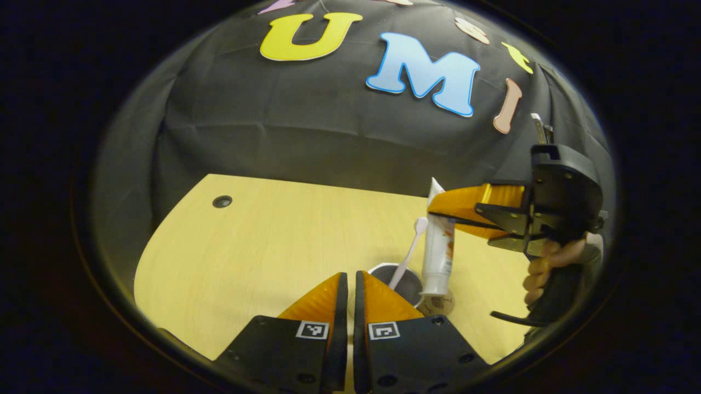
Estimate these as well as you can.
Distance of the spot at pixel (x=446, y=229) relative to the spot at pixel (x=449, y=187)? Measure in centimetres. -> The distance of the spot at pixel (x=449, y=187) from the spot at pixel (x=446, y=229) is about 54.8 centimetres.
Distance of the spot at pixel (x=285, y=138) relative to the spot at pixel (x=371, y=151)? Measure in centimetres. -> The distance of the spot at pixel (x=371, y=151) from the spot at pixel (x=285, y=138) is about 28.8 centimetres.
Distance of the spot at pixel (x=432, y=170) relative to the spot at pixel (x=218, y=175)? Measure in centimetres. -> The distance of the spot at pixel (x=218, y=175) from the spot at pixel (x=432, y=170) is about 78.2 centimetres.
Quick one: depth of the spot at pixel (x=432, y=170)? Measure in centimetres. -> Looking through the camera, the spot at pixel (x=432, y=170) is about 59.6 centimetres away.
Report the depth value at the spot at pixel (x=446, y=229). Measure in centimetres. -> Measured from the camera, the spot at pixel (x=446, y=229) is 18.7 centimetres away.
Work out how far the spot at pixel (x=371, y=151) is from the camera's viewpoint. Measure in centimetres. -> Measured from the camera, the spot at pixel (x=371, y=151) is 54.9 centimetres away.
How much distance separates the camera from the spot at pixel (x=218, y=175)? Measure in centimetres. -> In camera coordinates, the spot at pixel (x=218, y=175) has a depth of 47.3 centimetres.
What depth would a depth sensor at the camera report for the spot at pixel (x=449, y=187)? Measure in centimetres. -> From the viewpoint of this photo, the spot at pixel (x=449, y=187) is 63.8 centimetres away.
